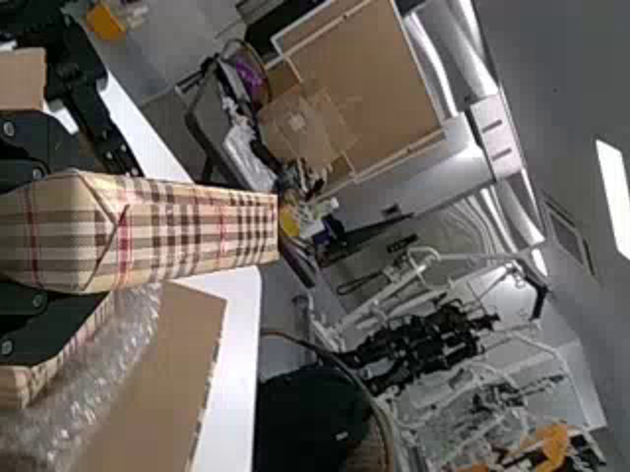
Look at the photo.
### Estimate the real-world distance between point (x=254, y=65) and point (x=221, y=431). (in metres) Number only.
3.02

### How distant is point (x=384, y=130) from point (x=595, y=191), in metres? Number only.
2.00

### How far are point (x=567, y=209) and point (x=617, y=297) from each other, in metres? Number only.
1.07

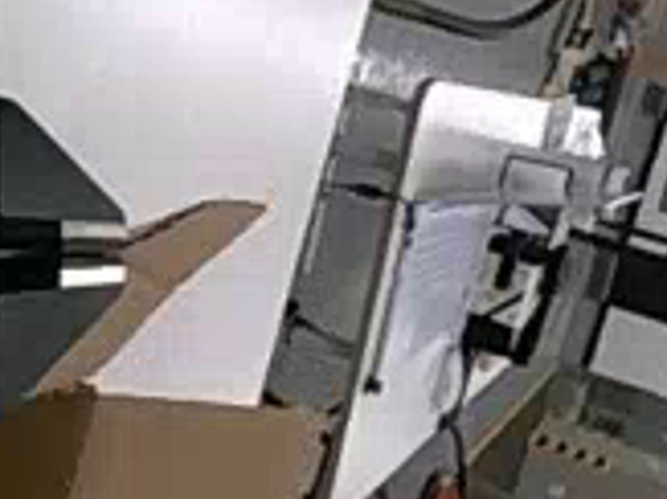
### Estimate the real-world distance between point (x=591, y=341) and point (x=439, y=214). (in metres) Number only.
8.89

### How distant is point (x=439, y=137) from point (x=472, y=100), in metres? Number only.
0.10

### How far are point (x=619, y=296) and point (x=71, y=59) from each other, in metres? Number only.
9.60

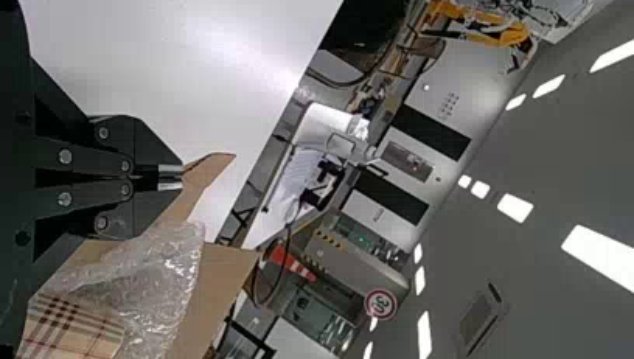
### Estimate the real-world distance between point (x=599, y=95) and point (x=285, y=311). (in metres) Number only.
9.47

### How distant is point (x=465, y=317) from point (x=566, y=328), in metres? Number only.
1.86

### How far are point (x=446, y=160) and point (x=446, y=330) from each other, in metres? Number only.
5.96

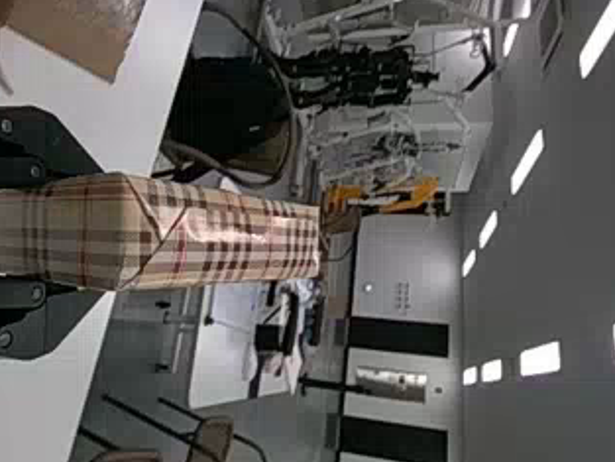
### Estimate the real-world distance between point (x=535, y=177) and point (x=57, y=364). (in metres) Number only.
5.73

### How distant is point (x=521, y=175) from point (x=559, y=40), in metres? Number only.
1.71

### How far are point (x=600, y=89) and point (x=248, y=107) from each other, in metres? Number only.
3.53

